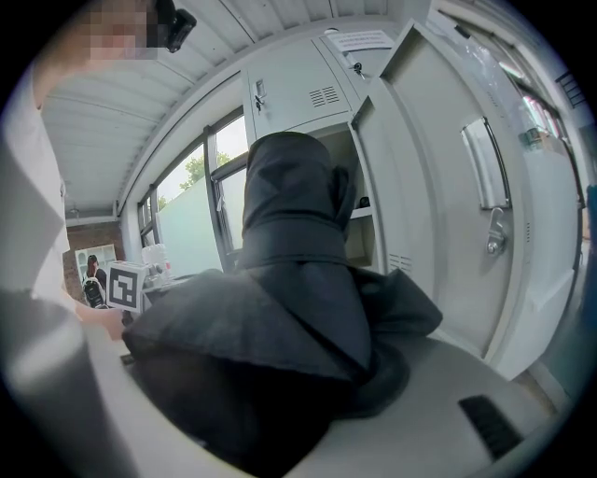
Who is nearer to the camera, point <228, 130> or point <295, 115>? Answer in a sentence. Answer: I'd say point <295, 115>.
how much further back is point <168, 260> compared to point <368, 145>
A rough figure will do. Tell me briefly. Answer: Approximately 1492 mm.
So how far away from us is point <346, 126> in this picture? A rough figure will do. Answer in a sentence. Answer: Point <346, 126> sits about 277 mm away.
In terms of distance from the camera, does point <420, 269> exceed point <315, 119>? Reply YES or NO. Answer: NO
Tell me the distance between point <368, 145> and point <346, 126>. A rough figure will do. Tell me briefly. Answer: Estimated: 87 mm.
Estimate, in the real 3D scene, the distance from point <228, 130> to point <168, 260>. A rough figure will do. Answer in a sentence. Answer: They're about 2046 mm apart.
